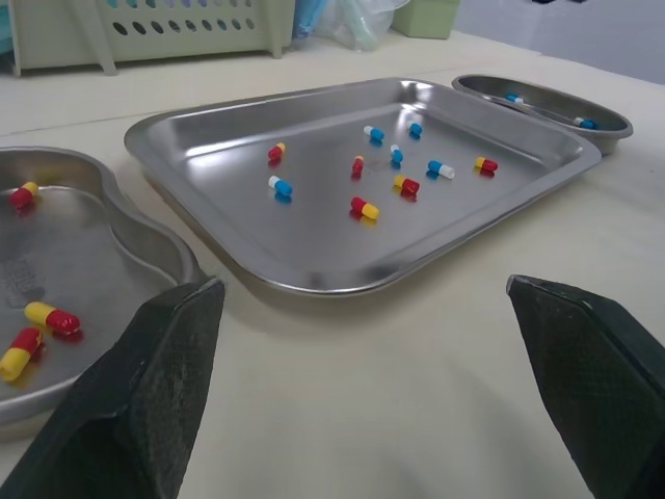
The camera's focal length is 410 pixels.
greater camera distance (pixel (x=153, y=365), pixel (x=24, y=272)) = pixel (x=24, y=272)
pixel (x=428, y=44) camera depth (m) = 0.695
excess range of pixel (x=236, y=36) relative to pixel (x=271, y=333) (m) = 0.304
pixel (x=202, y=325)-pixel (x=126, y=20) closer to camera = pixel (x=202, y=325)
